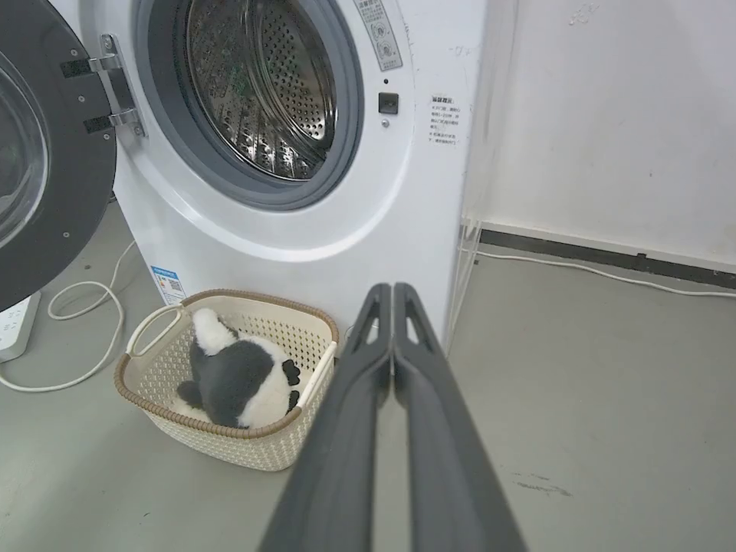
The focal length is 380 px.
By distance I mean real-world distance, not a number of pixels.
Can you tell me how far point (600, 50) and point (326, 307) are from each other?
0.72 metres

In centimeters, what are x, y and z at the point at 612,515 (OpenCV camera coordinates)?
(33.9, 33.3, 50.0)

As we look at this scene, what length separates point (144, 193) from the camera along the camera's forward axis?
637 millimetres

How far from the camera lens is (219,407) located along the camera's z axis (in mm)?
556

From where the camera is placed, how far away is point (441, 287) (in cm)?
50.6

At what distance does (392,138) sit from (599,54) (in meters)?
0.58

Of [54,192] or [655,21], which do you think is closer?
[54,192]

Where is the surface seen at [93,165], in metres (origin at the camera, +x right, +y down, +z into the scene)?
(-0.393, -0.159, 0.544)

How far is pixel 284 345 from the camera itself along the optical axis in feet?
2.28

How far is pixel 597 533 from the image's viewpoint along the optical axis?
484 millimetres

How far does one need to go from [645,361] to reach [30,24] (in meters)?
1.08

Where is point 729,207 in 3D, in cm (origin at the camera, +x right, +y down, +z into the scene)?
(78.1, -14.8, 76.0)

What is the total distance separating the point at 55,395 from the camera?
2.282 feet

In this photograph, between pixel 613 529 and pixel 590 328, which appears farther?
pixel 590 328

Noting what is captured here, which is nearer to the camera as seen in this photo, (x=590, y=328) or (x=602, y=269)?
(x=590, y=328)

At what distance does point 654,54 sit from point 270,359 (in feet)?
2.92

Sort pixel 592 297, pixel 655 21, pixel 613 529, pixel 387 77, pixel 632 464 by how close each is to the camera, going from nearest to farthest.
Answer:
pixel 387 77, pixel 613 529, pixel 632 464, pixel 655 21, pixel 592 297

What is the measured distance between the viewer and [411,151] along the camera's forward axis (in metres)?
0.42

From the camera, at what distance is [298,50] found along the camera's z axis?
2.498 feet

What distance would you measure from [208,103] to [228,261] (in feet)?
0.85

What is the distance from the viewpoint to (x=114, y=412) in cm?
66.1

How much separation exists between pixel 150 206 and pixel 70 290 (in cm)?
49.4

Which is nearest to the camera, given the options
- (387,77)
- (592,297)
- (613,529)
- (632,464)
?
(387,77)
